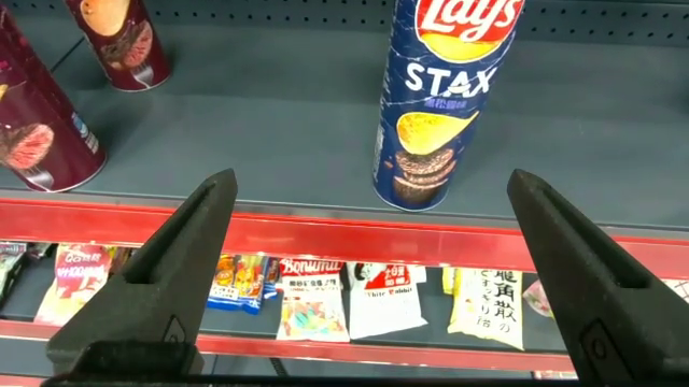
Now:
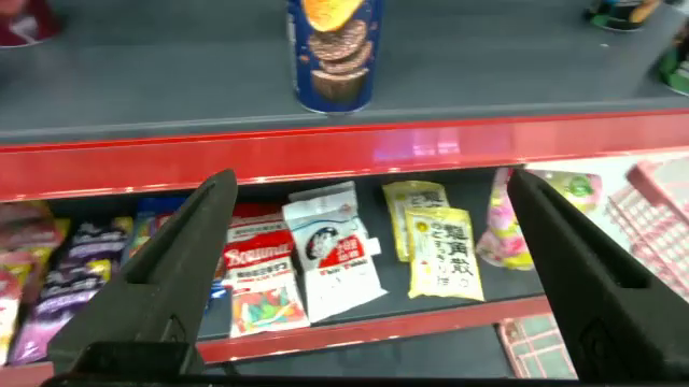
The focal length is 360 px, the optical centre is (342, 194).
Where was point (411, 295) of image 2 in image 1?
[450, 330]
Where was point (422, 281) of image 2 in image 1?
[463, 318]
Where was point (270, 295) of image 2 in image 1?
[317, 306]
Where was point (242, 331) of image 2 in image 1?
[288, 335]
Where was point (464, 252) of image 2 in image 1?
[510, 295]
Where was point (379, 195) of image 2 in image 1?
hidden
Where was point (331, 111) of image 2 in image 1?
[403, 206]
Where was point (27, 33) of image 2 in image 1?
[144, 80]
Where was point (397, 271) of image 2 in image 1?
[441, 305]
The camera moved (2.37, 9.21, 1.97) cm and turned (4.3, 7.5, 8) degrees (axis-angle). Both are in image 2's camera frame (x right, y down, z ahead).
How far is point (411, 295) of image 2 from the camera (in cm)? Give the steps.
Same point in image 1: (450, 330)
Lens distortion: small
Without the rotation = (450, 330) rotated by (-4.3, -7.5, -8) degrees = (422, 343)
Parallax in y = 343 − 295 = 48 px
Pixels from centre = 343 − 194 = 149 px
Depth = (focal length × move down − pixels from centre × move ahead) ÷ parallax = (360 × 9.21 − 149 × 1.97) ÷ 48 = (3315.6 − 293.53) ÷ 48 = 3022.07 ÷ 48 = 63.0 cm
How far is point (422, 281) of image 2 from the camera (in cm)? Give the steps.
Same point in image 1: (463, 318)
Lens distortion: small
Without the rotation = (463, 318) rotated by (-4.3, -7.5, -8) degrees = (433, 329)
Parallax in y = 329 − 281 = 48 px
Pixels from centre = 329 − 194 = 135 px
Depth = (focal length × move down − pixels from centre × move ahead) ÷ parallax = (360 × 9.21 − 135 × 1.97) ÷ 48 = (3315.6 − 265.95) ÷ 48 = 3049.65 ÷ 48 = 63.5 cm
